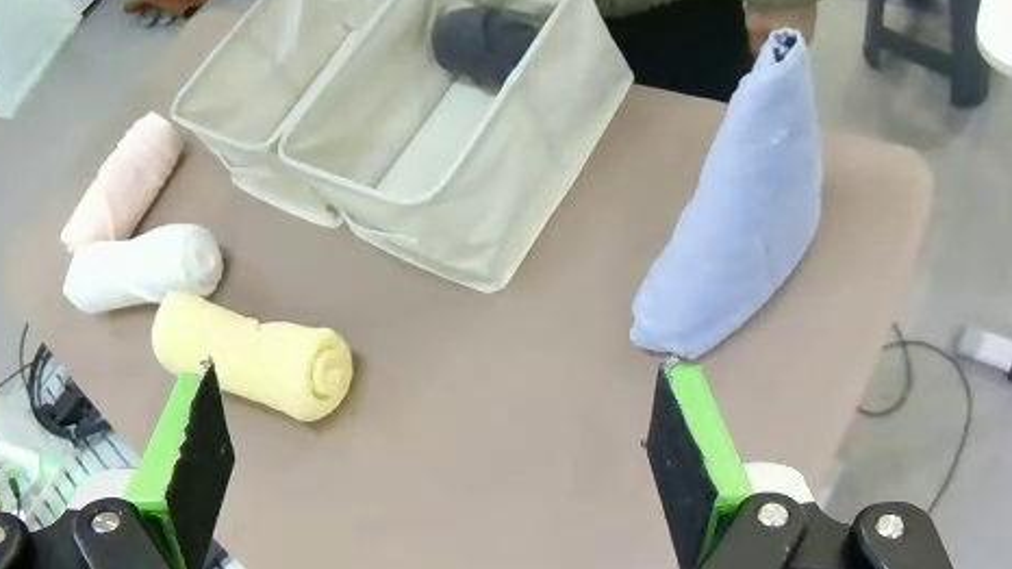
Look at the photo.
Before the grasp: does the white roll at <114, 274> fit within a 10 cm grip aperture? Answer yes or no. yes
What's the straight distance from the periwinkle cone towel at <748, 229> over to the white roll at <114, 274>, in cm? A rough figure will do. 69
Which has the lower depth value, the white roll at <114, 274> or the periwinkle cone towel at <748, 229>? periwinkle cone towel
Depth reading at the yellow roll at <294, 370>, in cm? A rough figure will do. 67
